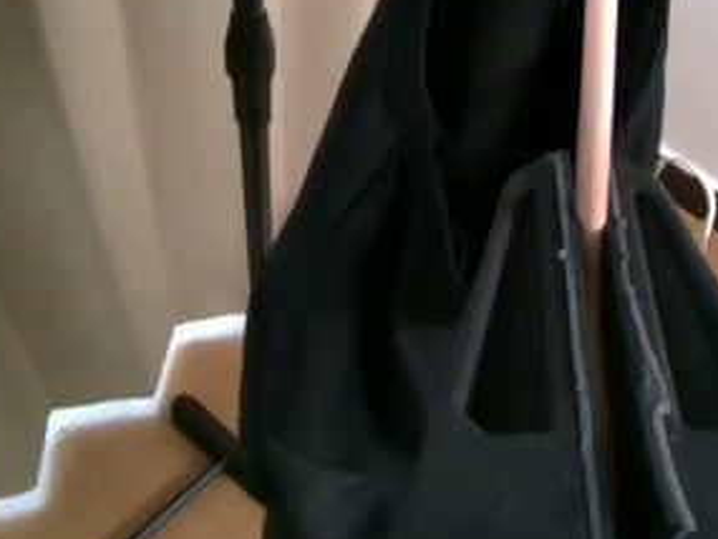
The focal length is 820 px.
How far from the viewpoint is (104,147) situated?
95.1 centimetres

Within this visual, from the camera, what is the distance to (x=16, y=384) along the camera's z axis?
115.3cm

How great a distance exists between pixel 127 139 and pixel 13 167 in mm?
164

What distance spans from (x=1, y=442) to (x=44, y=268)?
24.1 cm

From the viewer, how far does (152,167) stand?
1.108 meters

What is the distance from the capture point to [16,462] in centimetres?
117.6

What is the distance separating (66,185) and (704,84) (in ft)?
3.466

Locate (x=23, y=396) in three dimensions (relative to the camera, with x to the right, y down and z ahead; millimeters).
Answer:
(-425, 162, 1185)

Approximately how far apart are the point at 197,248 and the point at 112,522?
39.2cm

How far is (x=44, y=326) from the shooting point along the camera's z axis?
3.712 ft

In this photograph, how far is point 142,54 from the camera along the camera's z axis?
0.966 m

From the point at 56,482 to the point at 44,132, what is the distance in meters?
0.597

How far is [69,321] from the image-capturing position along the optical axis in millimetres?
1130

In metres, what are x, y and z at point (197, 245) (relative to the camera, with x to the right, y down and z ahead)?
(-0.224, -0.038, 1.251)

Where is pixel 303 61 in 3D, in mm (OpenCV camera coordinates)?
(-68, -274, 1095)

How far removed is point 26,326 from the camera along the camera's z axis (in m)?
1.125

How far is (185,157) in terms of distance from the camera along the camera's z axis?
3.634 feet
